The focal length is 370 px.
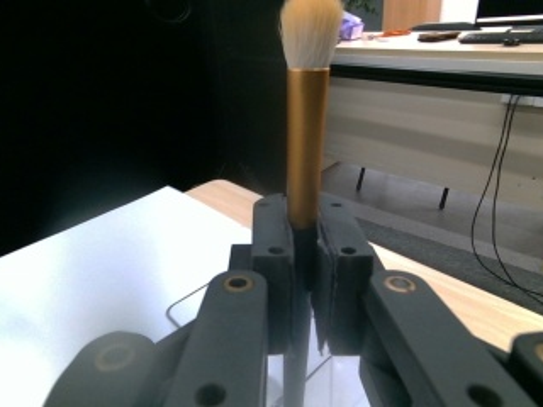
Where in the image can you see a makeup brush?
(306, 128)

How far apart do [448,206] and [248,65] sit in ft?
3.76

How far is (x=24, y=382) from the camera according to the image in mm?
300

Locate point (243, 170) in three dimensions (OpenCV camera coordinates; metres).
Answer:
(-0.124, -0.146, 1.625)

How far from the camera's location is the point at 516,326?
1.124 feet

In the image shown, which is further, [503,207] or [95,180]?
[503,207]

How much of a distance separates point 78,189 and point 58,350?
924 mm

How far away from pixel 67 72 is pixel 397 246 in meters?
1.35

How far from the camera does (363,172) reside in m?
2.12

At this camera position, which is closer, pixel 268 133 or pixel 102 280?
pixel 102 280

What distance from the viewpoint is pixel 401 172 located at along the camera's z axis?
151.5cm

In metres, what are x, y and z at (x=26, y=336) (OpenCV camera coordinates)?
(-0.232, 0.126, 0.344)

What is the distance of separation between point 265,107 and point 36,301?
1103mm

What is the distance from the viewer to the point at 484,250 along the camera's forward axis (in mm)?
1471

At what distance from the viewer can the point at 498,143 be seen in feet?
3.98

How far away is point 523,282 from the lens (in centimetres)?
130.3

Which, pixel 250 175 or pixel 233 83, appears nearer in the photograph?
pixel 233 83

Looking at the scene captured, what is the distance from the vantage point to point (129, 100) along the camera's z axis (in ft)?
4.19
